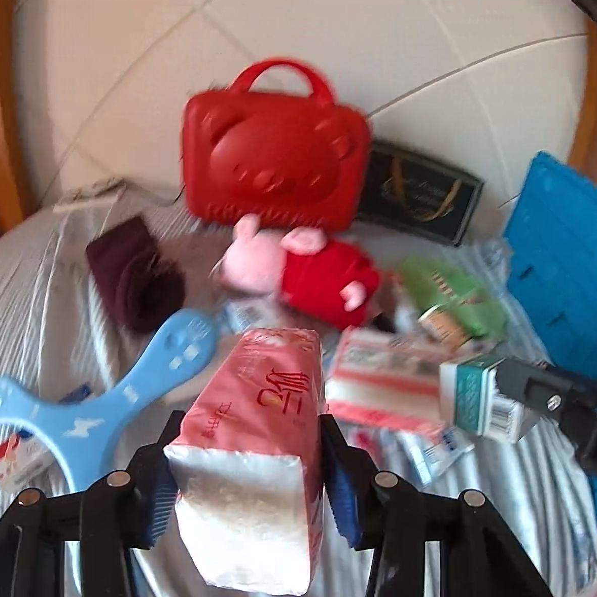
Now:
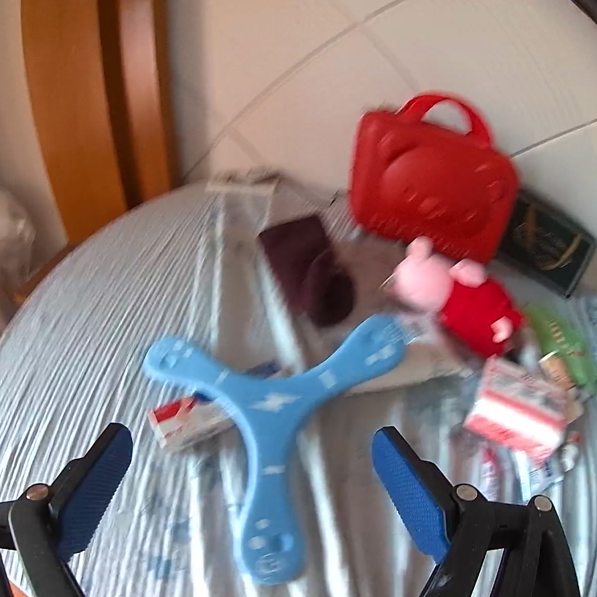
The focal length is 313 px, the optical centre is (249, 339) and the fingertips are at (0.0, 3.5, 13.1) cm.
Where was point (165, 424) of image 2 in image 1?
out of view
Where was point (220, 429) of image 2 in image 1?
[46, 464]
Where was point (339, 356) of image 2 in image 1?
[141, 366]
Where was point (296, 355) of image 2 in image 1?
[108, 372]
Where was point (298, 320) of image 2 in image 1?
[120, 333]
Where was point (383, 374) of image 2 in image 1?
[193, 376]
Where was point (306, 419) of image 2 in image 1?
[116, 440]
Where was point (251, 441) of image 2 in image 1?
[67, 472]
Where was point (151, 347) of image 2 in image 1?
out of view
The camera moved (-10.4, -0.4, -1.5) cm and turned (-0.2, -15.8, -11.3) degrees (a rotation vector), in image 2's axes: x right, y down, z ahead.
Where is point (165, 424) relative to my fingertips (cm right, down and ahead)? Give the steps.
Match in image 1: out of view, so can't triangulate
Estimated depth ≈ 26.3 cm
Right of the camera ≈ -7.4 cm
Down from the camera ≈ 7.6 cm
Offset = (right, down, depth) - fingertips = (-7.4, 7.6, 26.3) - (0.0, 3.5, 13.1) = (-7.4, 4.1, 13.2) cm
Between the fingers? no
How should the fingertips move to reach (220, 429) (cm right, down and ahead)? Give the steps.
Match in image 1: (46, 464)
Lens distortion: too large to triangulate
Estimated depth ≈ 27.1 cm
Right of the camera ≈ -2.6 cm
Down from the camera ≈ 8.1 cm
Offset = (right, down, depth) - fingertips = (-2.6, 8.1, 27.1) - (0.0, 3.5, 13.1) = (-2.6, 4.6, 14.0) cm
Between the fingers? no
